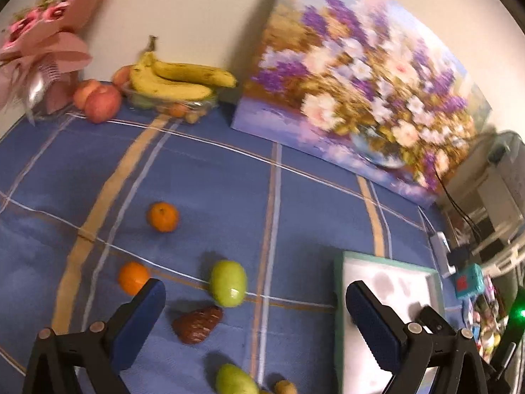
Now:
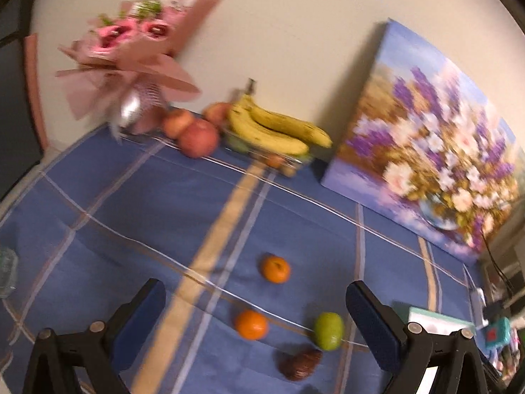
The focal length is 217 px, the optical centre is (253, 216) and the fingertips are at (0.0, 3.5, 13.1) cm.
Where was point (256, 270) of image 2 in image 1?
[145, 220]
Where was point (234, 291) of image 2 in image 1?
[122, 245]
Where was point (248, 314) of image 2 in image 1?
[130, 266]
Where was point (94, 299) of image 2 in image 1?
[13, 276]
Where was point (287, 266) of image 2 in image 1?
[175, 212]
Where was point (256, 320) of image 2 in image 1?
[138, 272]
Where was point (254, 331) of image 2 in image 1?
[136, 285]
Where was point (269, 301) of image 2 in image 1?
[160, 253]
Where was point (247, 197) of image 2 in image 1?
[143, 150]
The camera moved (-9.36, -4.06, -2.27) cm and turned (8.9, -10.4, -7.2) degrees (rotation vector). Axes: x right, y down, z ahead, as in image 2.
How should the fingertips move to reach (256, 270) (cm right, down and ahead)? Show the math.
Match in image 1: (145, 220)
Lens distortion: too large to triangulate
Depth by eye ~ 28.7 cm
Right of the camera ~ 0.4 cm
Down from the camera ~ 7.3 cm
From the fingertips = (right, down, depth) - fingertips = (0.4, 7.3, 28.7) - (0.0, 3.5, 13.1) = (0.4, 3.8, 15.6) cm
Between the fingers? no
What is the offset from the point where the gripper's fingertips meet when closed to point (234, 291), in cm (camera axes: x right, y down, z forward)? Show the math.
Match in image 1: (122, 245)
Lens distortion: too large to triangulate
Depth by eye ~ 26.2 cm
Right of the camera ~ -2.4 cm
Down from the camera ~ 9.4 cm
From the fingertips = (right, down, depth) - fingertips = (-2.4, 9.4, 26.2) - (0.0, 3.5, 13.1) = (-2.4, 5.9, 13.1) cm
Between the fingers? no
